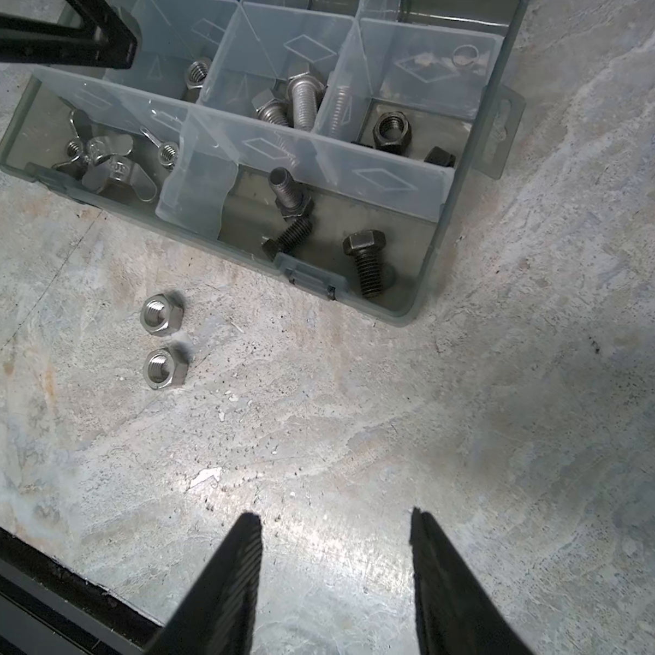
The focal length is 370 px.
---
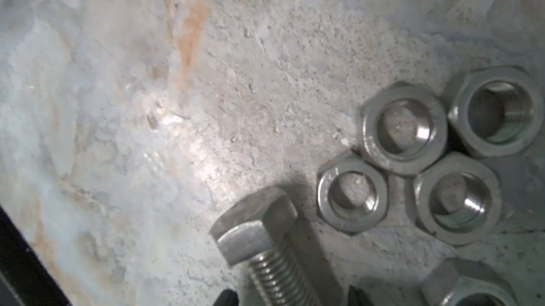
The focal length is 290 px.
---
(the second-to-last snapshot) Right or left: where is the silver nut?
left
